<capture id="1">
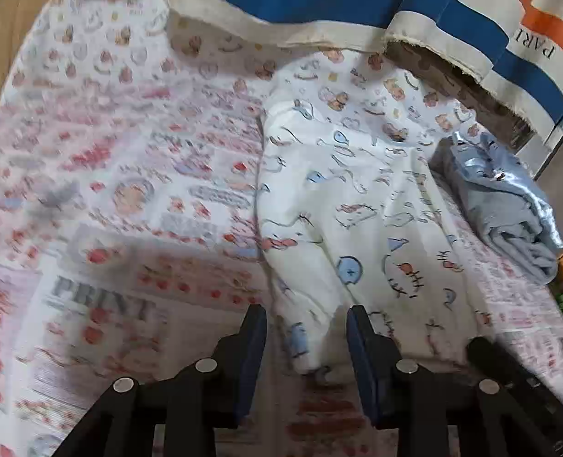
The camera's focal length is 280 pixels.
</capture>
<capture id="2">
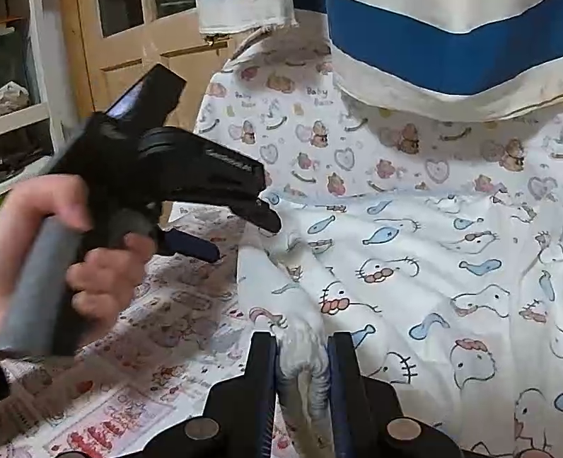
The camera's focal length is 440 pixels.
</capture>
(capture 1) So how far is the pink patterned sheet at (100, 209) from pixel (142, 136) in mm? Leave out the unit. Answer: 100
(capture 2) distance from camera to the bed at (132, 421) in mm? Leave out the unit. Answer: 221
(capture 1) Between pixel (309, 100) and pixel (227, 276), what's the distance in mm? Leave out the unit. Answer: 378
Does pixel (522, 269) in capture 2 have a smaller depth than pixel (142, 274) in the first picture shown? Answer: Nope
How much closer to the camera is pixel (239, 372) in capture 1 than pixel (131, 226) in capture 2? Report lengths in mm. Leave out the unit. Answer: 164
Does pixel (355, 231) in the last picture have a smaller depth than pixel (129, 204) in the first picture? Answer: Nope
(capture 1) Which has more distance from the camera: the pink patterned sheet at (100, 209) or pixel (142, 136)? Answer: pixel (142, 136)
